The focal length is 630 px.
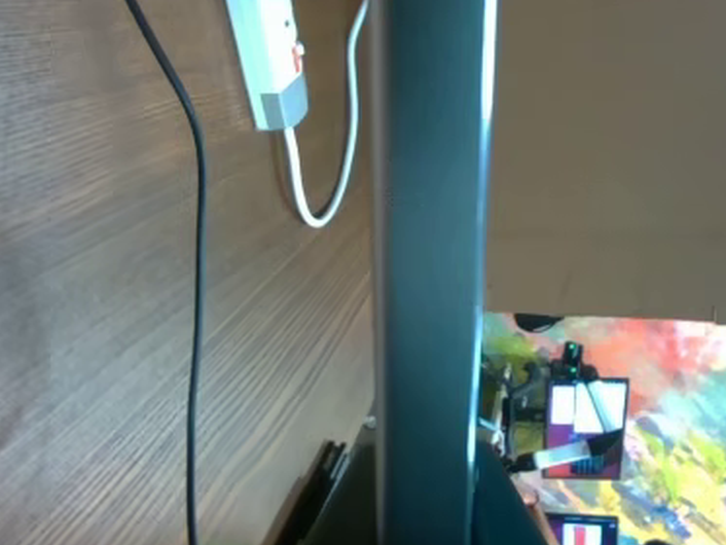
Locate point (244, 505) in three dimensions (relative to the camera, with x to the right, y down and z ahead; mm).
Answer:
(-90, 178, 500)

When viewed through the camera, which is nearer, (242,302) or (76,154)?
(76,154)

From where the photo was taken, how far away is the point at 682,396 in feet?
7.601

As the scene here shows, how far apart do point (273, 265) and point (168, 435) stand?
6.39 inches

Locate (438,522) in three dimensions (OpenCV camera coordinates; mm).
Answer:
(8, 25, 64)

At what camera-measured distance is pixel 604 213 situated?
2.664 ft

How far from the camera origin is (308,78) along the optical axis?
0.551 metres

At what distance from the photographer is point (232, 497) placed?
0.479m

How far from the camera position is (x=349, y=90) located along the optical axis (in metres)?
0.648

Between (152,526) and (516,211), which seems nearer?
(152,526)

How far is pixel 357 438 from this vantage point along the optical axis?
29.24 inches

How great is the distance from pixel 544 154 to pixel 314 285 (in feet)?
1.248

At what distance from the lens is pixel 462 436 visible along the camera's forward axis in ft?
0.200

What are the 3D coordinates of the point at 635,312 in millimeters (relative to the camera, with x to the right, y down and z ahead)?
(391, 57, 872)

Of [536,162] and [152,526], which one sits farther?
[536,162]

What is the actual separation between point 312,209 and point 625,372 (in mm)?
2088

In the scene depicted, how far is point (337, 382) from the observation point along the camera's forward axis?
0.675m

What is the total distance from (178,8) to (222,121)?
7.7cm

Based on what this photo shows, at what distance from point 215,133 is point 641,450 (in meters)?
2.461

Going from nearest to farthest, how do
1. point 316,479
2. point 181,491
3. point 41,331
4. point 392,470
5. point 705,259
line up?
point 392,470 → point 41,331 → point 181,491 → point 316,479 → point 705,259

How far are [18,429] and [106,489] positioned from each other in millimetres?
75

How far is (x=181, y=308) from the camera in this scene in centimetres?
40.4

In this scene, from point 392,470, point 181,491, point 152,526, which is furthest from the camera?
point 181,491
